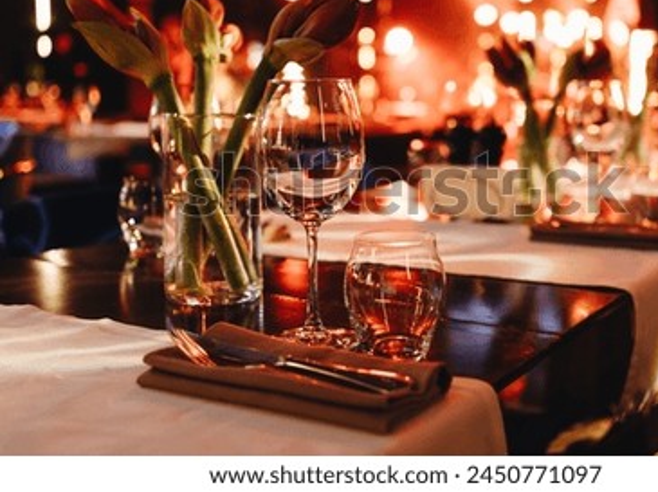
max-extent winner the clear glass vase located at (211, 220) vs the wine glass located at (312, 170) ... The wine glass
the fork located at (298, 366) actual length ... 17cm
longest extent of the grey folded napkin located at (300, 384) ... 21cm
